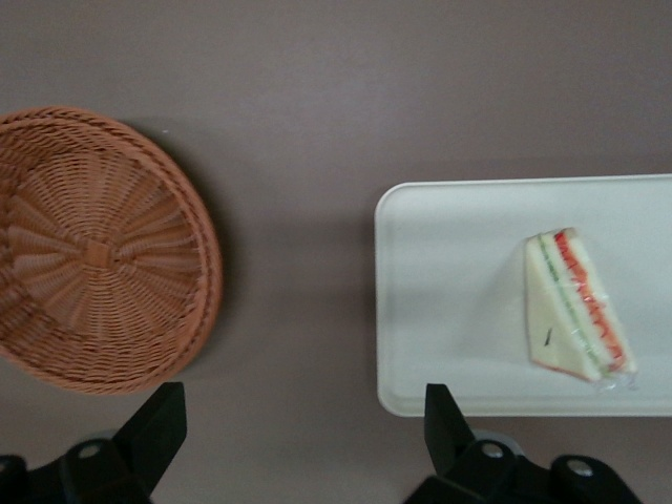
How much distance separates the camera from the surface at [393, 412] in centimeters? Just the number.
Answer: 46.7
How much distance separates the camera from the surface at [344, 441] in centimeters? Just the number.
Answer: 49.3
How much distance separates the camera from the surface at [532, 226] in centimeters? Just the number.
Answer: 41.4
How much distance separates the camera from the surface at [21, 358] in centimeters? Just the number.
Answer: 43.4
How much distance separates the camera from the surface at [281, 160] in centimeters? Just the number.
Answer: 41.5
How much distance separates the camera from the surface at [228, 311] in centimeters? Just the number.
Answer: 46.0
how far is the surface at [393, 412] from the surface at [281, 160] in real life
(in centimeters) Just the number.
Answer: 30.7
